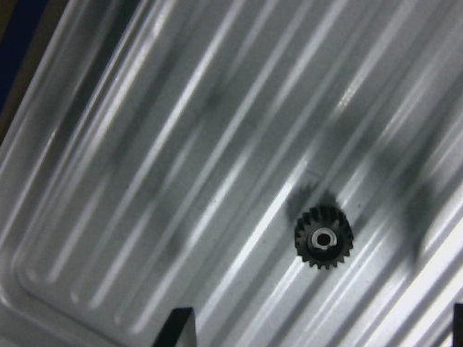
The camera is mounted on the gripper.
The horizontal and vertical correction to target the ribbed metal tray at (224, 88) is 3.5 cm to the left and 8.4 cm up.
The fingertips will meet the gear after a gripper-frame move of 0.0 cm to the right, 3.2 cm up and 0.4 cm back.
